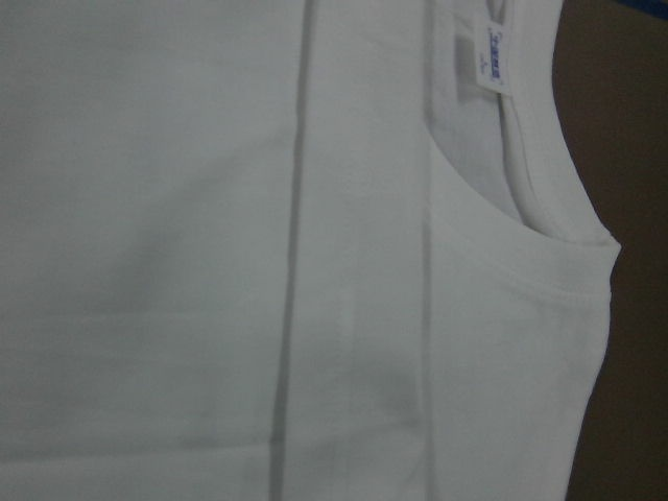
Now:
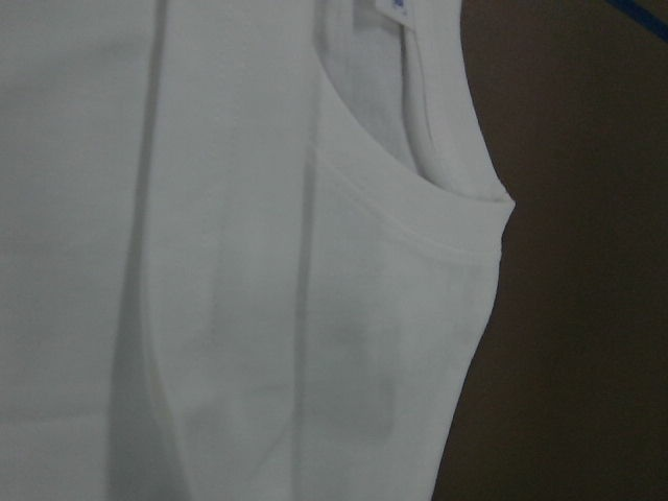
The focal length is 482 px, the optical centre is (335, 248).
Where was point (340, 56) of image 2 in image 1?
[447, 127]
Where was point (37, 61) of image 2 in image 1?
[212, 158]
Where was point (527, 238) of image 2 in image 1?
[636, 278]
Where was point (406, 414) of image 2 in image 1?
[528, 453]
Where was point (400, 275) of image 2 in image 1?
[514, 318]
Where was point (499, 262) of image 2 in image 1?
[609, 303]
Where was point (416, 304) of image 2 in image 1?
[531, 346]
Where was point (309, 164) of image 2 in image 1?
[426, 223]
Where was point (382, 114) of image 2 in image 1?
[487, 173]
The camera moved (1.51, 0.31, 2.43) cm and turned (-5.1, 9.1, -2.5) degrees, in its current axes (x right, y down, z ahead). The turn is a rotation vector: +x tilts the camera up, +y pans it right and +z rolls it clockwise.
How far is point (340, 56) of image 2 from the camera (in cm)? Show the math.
In image 1: (447, 127)
Lens distortion: small
With the camera's turn undone = (447, 127) rotated by (5.1, -9.1, 2.5) degrees = (376, 87)
Disparity in x = 376 - 340 = 36 px
Pixels from centre = 376 - 335 = 41 px
Depth = (focal length * move right - pixels from centre * move ahead) / disparity = (482 * 1.51 - 41 * 2.43) / 36 = (727.82 - 99.63) / 36 = 628.19 / 36 = 17.4 cm
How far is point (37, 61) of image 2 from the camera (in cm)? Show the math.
In image 1: (212, 158)
Lens distortion: small
With the camera's turn undone = (212, 158) rotated by (5.1, -9.1, 2.5) degrees = (128, 99)
Disparity in x = 128 - 37 = 91 px
Pixels from centre = 128 - 335 = -207 px
Depth = (focal length * move right - pixels from centre * move ahead) / disparity = (482 * 1.51 - (-207) * 2.43) / 91 = (727.82 - (-503.01)) / 91 = 1230.83 / 91 = 13.5 cm
